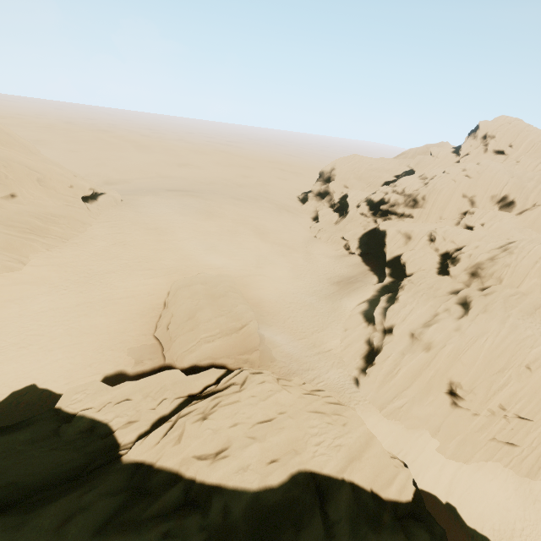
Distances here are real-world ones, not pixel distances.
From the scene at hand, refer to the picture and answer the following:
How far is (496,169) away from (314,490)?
50.4m

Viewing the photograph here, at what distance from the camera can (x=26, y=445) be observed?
410 inches

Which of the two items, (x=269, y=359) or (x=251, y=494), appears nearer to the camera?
(x=251, y=494)

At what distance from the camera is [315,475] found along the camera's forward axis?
922 cm

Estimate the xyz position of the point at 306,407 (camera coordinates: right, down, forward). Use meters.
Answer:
(1.53, 5.82, 11.52)

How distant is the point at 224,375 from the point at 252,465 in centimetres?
590

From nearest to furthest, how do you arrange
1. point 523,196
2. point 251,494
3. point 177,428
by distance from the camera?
point 251,494
point 177,428
point 523,196

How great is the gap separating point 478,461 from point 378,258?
1213 inches

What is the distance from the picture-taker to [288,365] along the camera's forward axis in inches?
1048

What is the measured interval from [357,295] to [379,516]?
2777 cm

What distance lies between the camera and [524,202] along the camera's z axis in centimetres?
3975

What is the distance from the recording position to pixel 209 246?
36.9 meters

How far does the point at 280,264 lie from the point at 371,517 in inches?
1294

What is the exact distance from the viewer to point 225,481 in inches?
316

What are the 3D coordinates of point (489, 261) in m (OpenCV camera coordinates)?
(22.91, -0.93, 28.36)

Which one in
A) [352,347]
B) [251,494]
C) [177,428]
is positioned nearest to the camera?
[251,494]

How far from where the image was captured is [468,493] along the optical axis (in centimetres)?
2025

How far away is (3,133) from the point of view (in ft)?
95.9

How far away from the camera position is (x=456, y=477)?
20688mm

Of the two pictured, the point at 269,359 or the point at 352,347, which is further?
the point at 352,347

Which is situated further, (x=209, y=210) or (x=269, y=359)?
(x=209, y=210)

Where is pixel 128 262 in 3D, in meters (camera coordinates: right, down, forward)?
(-15.76, -0.89, 29.92)

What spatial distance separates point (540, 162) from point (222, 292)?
173 ft
